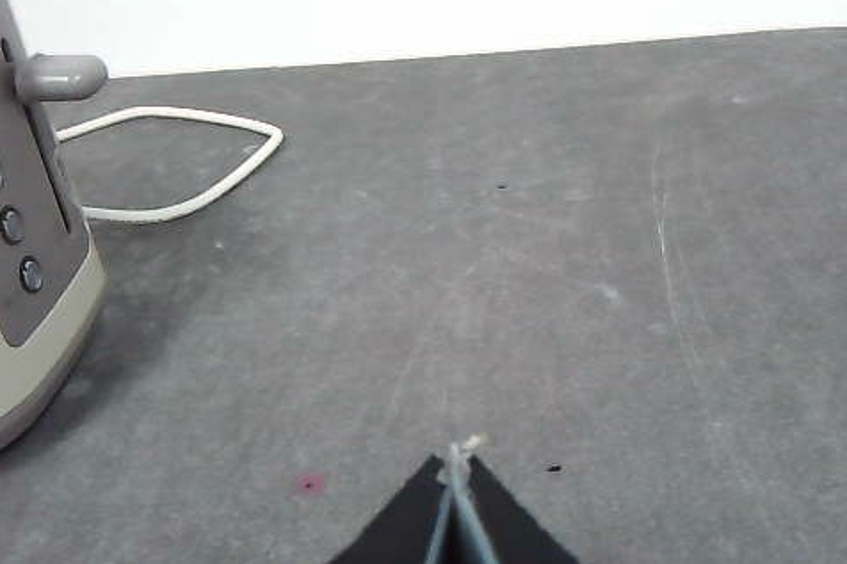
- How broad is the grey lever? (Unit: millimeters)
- 16 mm
